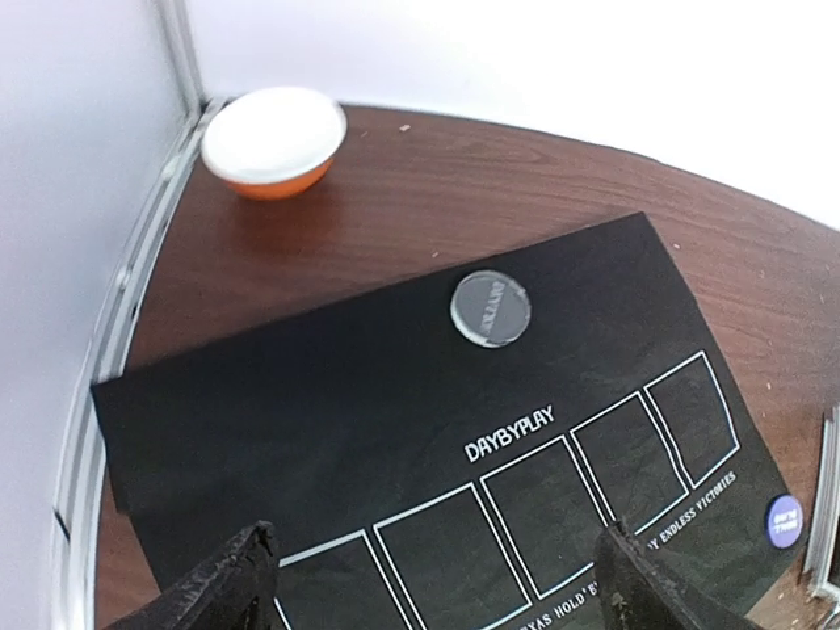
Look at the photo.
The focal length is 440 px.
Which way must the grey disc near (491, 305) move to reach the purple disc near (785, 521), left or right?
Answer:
Right.
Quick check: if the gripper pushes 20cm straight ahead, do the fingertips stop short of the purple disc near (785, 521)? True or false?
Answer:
False.
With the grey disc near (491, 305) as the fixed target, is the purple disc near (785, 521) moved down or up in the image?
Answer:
Up.
